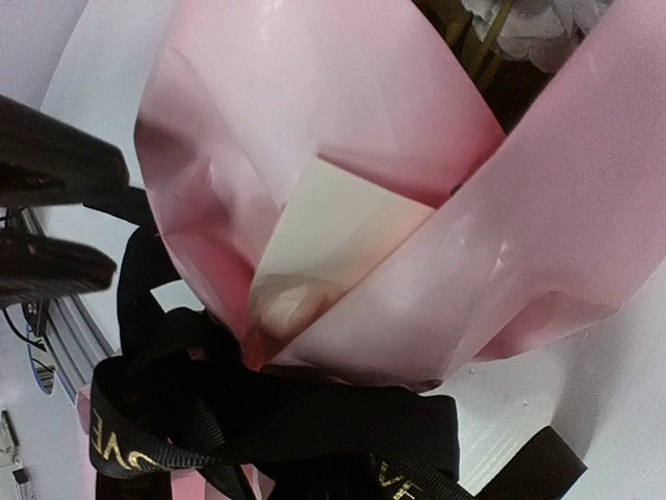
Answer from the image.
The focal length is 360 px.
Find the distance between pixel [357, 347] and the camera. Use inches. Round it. 3 in.
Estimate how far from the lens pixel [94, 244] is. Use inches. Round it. About 11 in from the camera.
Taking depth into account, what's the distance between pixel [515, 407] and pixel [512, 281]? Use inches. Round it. Roughly 4 in in a straight line.
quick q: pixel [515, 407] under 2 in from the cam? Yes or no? no
